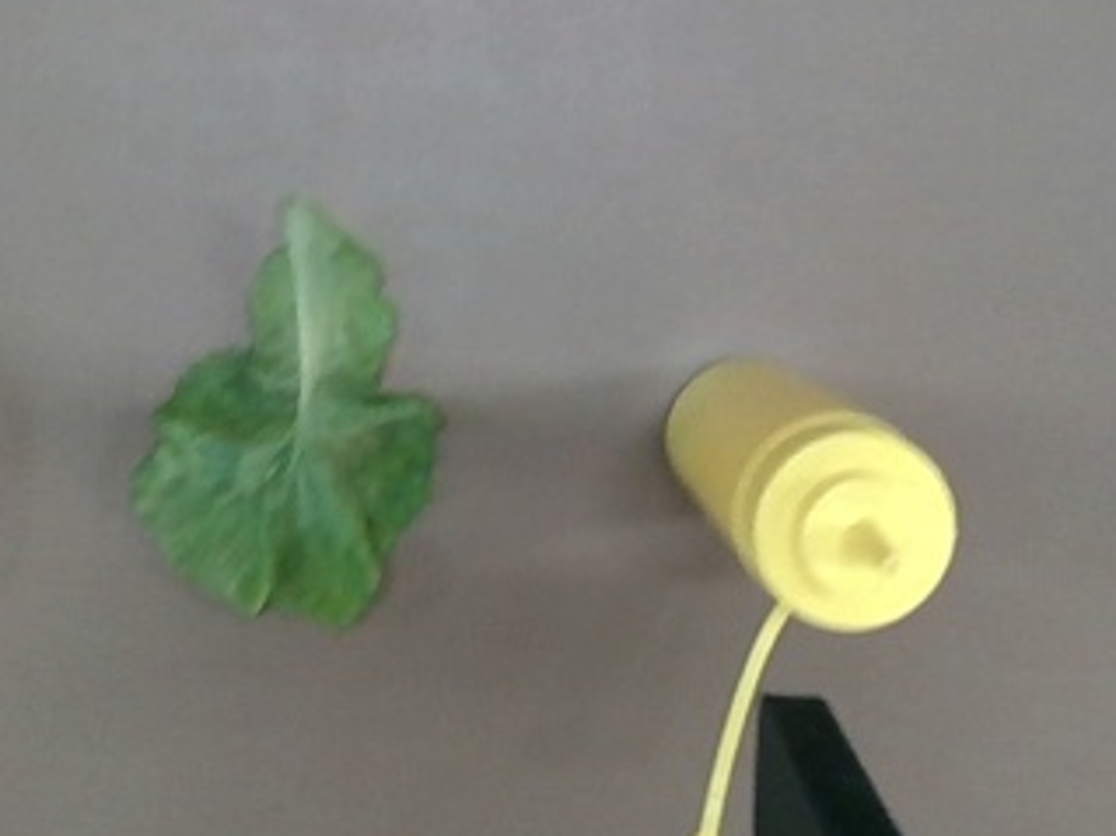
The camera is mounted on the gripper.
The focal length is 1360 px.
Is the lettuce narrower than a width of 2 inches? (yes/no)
No.

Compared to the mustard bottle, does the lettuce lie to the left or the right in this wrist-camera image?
Left.

